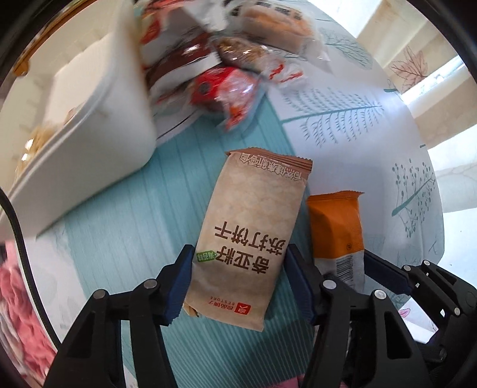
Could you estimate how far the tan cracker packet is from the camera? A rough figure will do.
Estimated at 10 centimetres.
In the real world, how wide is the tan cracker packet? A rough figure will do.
About 5 centimetres, judging by the image.
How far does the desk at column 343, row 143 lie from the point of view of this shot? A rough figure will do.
Estimated at 13 centimetres.
